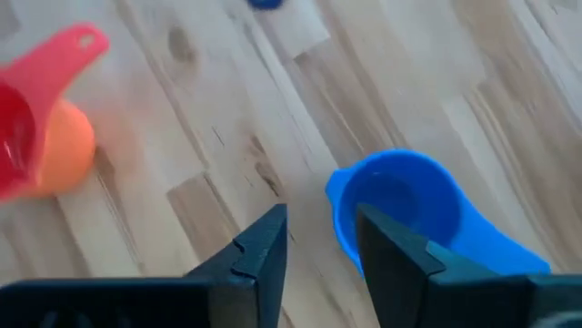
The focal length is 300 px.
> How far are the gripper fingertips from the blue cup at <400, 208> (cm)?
12cm from the fingertips.
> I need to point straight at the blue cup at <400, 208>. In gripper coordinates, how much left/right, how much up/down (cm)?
The gripper should go 6cm right and 5cm down.
